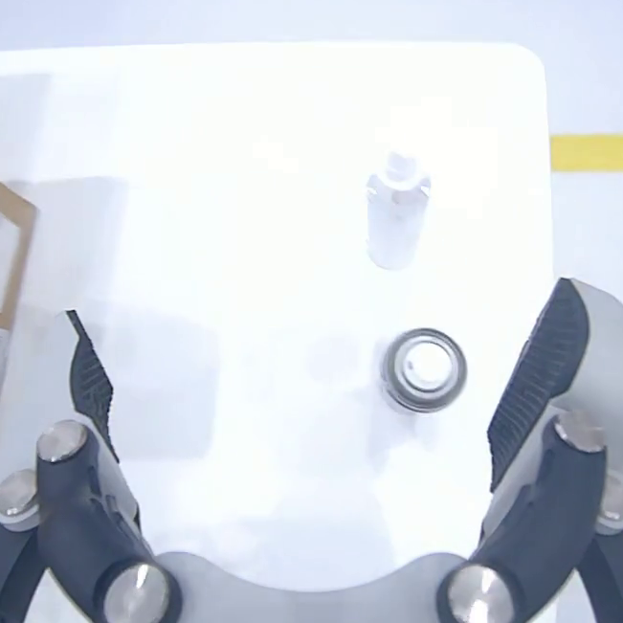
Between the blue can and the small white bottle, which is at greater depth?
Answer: The small white bottle is further.
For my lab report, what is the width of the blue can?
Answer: 4.3 cm or so.
